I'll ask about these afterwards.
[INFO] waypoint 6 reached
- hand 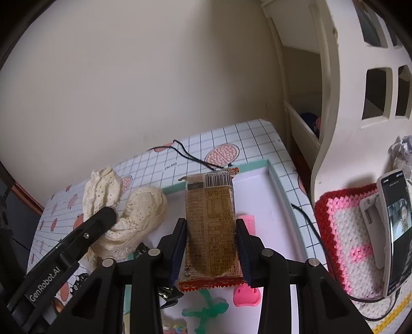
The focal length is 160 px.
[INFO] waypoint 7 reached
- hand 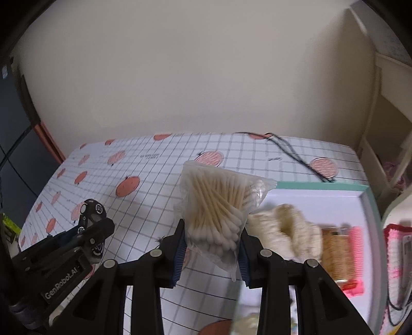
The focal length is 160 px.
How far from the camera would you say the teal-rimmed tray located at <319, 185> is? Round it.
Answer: ~0.22 meters
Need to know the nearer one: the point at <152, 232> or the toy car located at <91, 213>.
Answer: the toy car located at <91, 213>
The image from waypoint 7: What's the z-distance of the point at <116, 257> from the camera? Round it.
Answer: ~0.23 meters
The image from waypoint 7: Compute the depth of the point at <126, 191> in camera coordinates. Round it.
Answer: ~0.33 meters
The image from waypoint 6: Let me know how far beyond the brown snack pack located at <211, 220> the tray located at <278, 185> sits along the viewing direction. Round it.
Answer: ~0.08 meters
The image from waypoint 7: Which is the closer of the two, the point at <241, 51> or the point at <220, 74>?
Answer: the point at <241, 51>
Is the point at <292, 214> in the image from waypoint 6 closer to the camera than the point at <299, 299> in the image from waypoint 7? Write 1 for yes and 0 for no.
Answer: 0
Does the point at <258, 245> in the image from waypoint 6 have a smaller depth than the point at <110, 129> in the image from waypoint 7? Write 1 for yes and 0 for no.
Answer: 1
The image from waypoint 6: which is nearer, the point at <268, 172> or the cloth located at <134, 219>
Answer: the cloth located at <134, 219>
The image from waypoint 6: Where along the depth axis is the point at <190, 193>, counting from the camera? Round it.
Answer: ~0.12 meters
